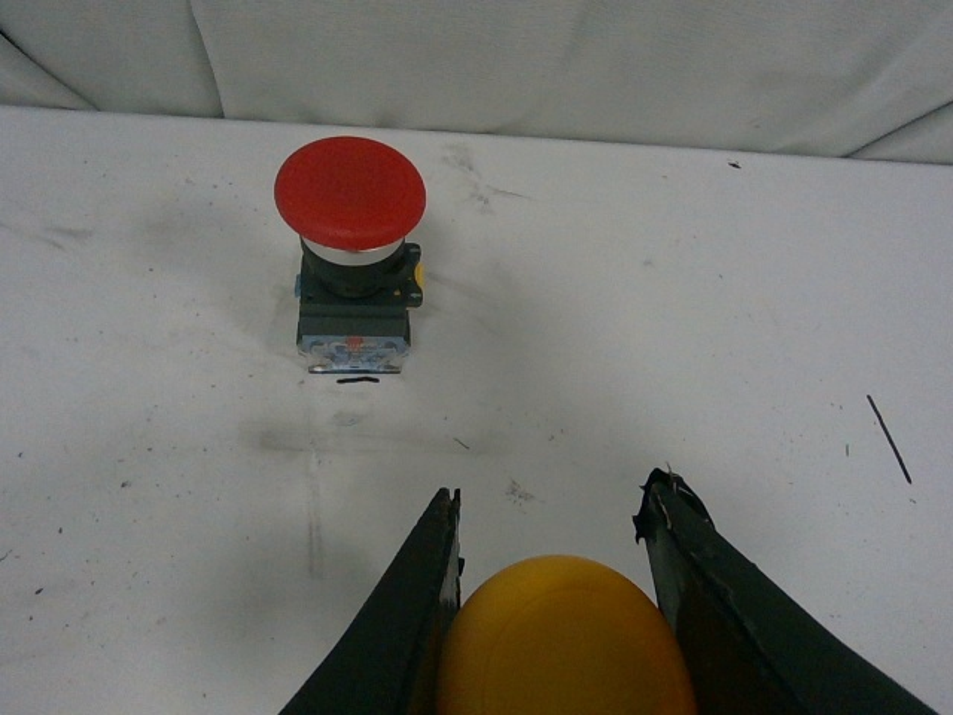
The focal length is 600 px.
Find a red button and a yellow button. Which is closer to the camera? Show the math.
Red button: pixel (349, 192), depth ≈ 15.1 cm
Yellow button: pixel (557, 636), depth ≈ 7.7 cm
Depths: 7.7 < 15.1
Closer to the camera: yellow button
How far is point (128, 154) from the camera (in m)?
0.239
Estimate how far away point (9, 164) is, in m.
0.227
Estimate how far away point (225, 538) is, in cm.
17.3
